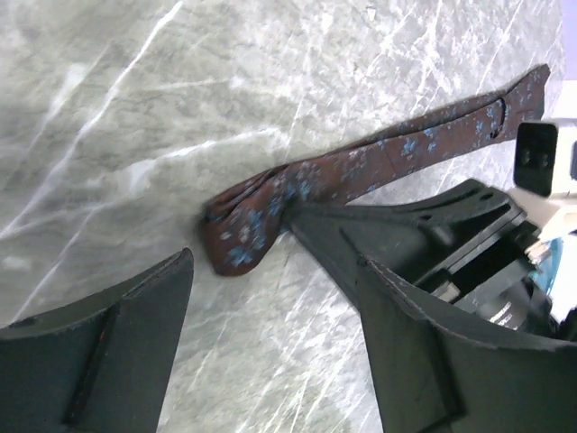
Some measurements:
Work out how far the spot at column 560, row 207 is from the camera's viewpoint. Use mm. 180
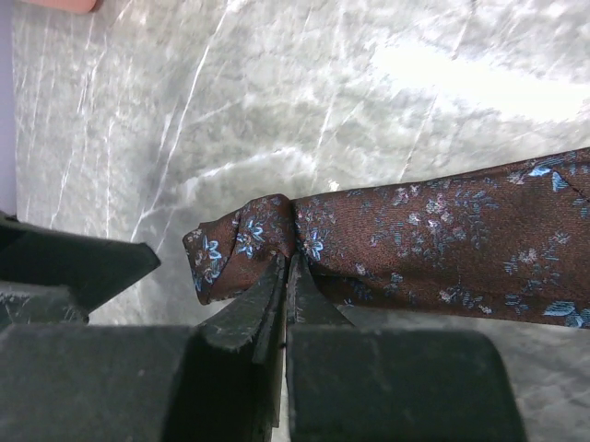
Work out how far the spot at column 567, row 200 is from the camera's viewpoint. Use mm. 83
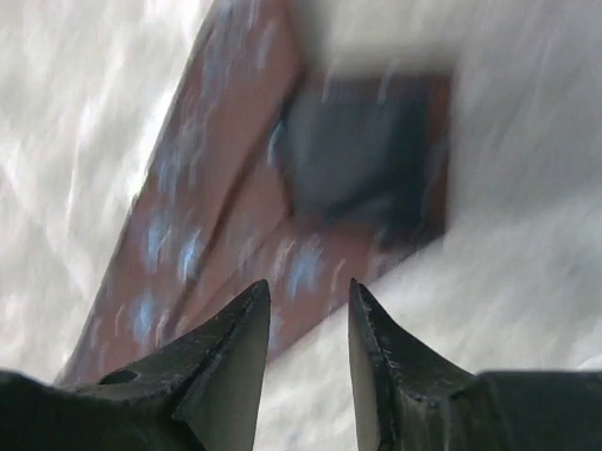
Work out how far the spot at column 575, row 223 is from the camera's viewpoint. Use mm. 147
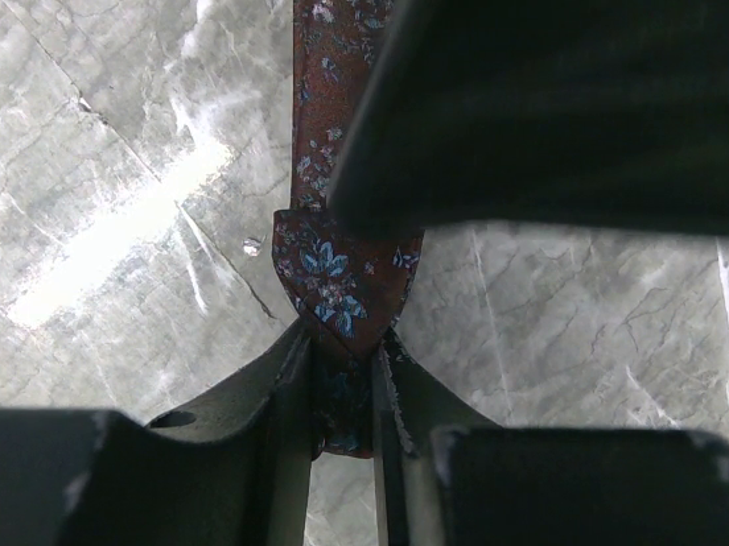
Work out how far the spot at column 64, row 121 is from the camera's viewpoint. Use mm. 135
